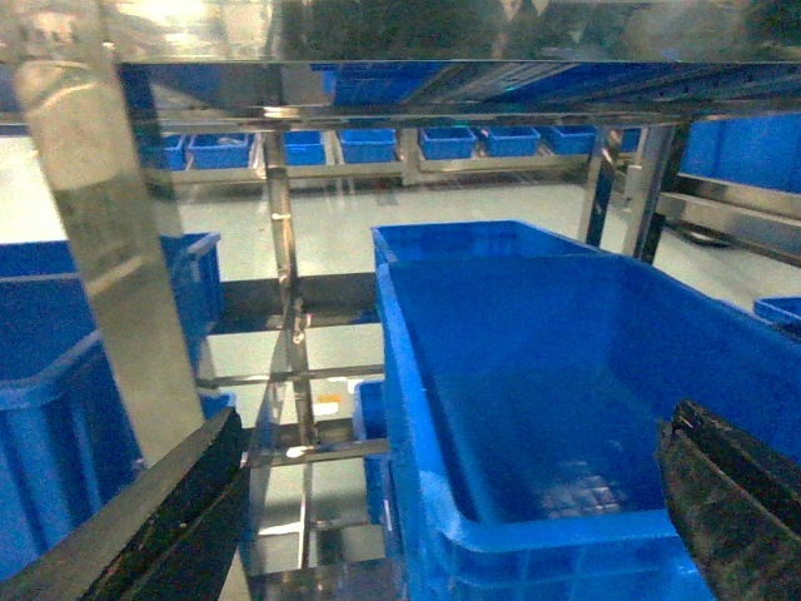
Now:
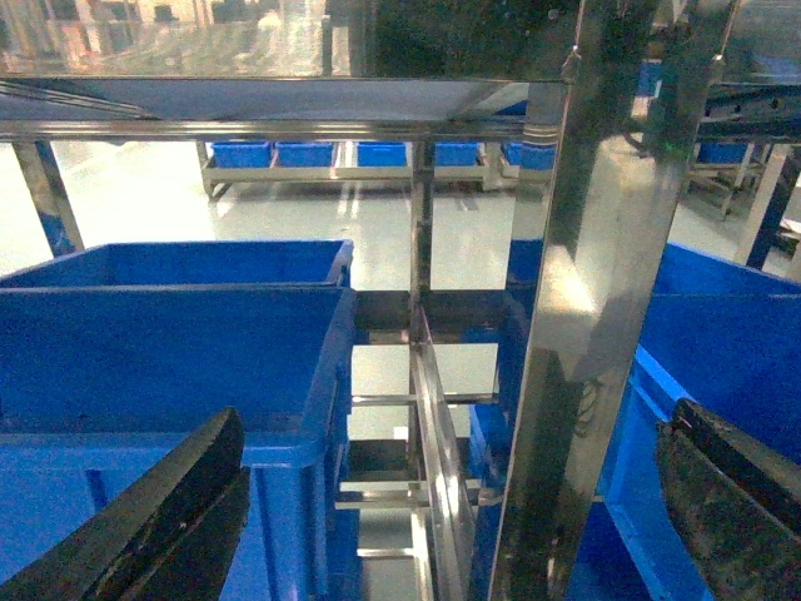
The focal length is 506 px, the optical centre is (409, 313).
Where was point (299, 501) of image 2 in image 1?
[46, 437]
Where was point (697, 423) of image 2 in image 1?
on the gripper
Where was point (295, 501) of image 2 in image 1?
[41, 437]
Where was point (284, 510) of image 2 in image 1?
[32, 446]
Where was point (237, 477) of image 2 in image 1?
on the gripper
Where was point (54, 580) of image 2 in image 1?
on the gripper
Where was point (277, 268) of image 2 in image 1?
hidden
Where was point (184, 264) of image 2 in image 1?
[48, 261]
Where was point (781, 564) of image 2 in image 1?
on the gripper
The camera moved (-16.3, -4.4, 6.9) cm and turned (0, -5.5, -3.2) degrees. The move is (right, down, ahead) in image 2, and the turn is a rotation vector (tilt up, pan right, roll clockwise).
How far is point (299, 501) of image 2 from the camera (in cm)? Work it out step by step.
Match in image 1: (46, 437)
Lens distortion: small
Without the rotation = (46, 437) rotated by (0, 5.5, 3.2) degrees = (109, 412)
Disparity in x = 109 - 299 = -190 px
Pixels from centre = 109 - 409 = -300 px
Depth = (focal length * move right - pixels from centre * move ahead) / disparity = (506 * (-16.3) - (-300) * 6.9) / (-190) = (-8247.8 - (-2070)) / (-190) = -6177.8 / (-190) = 32.5 cm
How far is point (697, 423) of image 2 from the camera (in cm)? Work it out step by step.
Match in image 1: it moves with the camera, so can't triangulate
Estimated depth ≈ 8.8 cm
